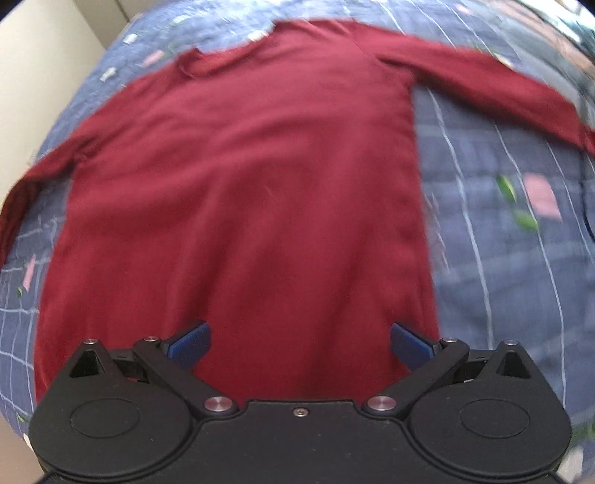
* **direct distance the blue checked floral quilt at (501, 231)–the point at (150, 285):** 27.7 centimeters
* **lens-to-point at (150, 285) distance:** 19.8 centimeters
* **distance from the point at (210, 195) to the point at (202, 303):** 8.7 centimeters
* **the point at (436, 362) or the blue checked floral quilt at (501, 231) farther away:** The blue checked floral quilt at (501, 231)
